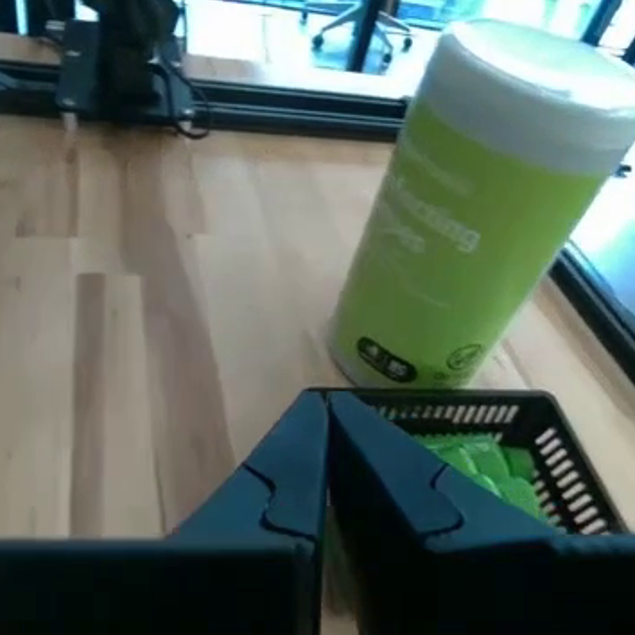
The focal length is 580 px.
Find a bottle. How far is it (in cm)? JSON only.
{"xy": [530, 108], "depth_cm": 24.4}
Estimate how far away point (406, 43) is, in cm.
338.7
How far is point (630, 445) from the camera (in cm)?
39.9
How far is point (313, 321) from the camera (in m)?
0.42
